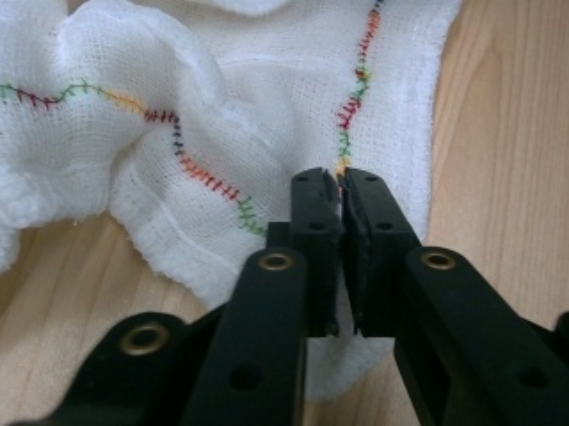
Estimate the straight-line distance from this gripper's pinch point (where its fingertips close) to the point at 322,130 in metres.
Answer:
0.028

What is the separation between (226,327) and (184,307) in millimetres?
45

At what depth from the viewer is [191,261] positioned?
9.9 cm

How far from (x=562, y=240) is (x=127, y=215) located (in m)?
0.129

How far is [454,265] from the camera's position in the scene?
6.9 centimetres

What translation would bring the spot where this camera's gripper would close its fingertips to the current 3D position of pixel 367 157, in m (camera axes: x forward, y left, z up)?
(0.008, -0.009, 0.019)

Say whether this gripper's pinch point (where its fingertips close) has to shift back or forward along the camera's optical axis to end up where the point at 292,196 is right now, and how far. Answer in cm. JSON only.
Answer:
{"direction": "back", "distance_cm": 1.9}

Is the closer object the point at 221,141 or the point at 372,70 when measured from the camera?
the point at 221,141

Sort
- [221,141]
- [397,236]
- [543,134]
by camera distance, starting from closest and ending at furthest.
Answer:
[397,236], [221,141], [543,134]

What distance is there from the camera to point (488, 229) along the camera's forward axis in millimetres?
114

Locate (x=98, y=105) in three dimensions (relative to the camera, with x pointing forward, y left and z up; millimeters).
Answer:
(100, 47, 27)

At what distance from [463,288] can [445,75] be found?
0.098 m

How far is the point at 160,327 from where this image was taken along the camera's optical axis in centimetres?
6.2

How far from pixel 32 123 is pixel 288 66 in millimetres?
75

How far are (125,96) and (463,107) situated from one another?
0.106 m

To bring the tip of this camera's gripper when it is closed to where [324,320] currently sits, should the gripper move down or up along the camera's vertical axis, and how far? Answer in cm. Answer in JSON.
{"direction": "down", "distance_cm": 2.1}

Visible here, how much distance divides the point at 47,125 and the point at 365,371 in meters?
0.100

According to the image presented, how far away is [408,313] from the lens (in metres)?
0.074

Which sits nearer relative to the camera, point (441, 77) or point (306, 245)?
point (306, 245)

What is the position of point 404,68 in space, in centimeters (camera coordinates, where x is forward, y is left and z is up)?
(13.3, -4.2, 5.1)

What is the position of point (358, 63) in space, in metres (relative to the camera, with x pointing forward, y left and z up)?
(0.134, -0.026, 0.053)

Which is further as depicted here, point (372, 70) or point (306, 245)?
point (372, 70)

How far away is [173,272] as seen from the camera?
102 millimetres

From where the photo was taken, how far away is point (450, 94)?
0.131 metres

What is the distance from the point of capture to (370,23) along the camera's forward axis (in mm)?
140

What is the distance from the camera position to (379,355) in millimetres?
96

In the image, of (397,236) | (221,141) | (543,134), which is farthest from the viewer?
(543,134)
